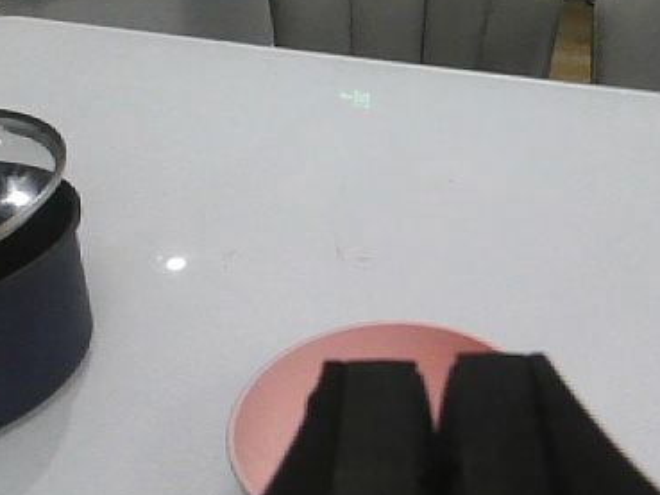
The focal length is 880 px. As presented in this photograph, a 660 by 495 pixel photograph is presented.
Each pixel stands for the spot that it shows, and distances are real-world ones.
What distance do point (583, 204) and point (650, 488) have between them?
0.600m

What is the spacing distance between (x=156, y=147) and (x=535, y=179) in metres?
0.328

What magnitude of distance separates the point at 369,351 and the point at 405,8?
1106 millimetres

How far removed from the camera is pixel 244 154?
0.763 m

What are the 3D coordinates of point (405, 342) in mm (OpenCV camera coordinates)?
(37, 46, 430)

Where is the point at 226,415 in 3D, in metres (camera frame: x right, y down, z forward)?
(-0.053, 0.087, 0.474)

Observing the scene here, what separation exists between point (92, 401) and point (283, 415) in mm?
135

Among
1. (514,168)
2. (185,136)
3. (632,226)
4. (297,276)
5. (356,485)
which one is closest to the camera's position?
(356,485)

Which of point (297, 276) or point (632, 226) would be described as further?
point (632, 226)

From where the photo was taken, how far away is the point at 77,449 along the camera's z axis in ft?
1.505

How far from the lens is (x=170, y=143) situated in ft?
2.586

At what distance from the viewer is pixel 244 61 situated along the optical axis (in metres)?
0.981

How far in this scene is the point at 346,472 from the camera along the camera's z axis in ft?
0.286

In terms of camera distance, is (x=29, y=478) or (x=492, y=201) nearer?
(x=29, y=478)

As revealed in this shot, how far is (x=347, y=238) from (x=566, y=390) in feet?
1.724

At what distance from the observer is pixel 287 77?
3.049 ft

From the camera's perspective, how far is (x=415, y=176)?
0.712m

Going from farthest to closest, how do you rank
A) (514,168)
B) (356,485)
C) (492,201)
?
(514,168) > (492,201) > (356,485)

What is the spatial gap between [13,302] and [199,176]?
0.301 meters

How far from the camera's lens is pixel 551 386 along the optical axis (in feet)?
0.337

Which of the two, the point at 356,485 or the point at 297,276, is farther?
the point at 297,276

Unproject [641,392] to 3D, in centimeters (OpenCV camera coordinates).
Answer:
(16.8, 7.9, 47.1)

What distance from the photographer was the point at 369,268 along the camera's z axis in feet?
1.936
